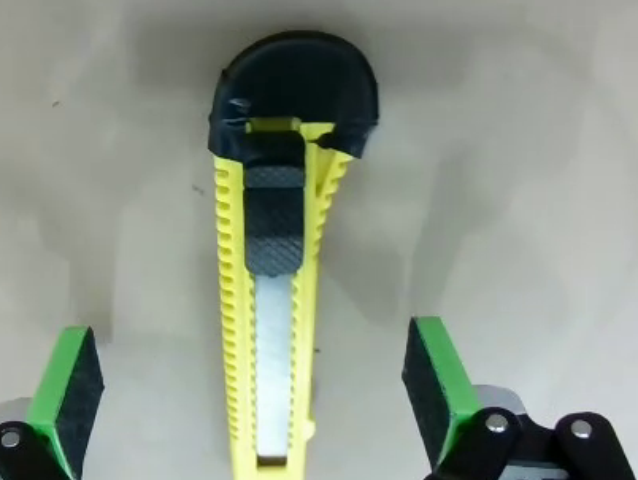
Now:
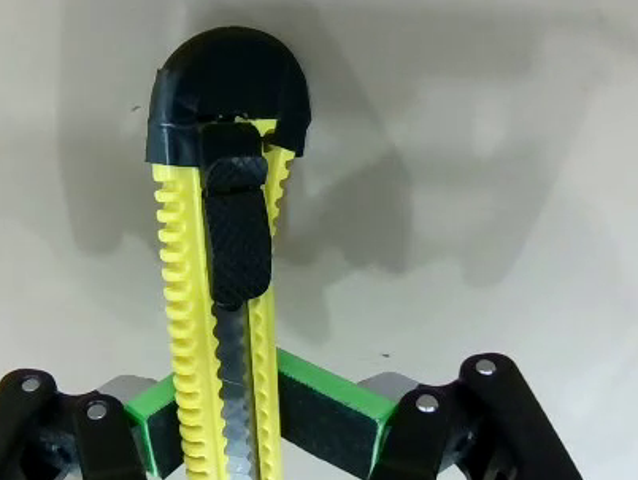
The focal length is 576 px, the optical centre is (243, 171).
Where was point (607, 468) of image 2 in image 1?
hidden
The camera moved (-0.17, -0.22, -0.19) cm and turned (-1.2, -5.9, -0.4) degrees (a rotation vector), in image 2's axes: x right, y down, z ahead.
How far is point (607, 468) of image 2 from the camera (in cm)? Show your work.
Same point in image 1: hidden, so can't triangulate
Depth ≈ 17.0 cm
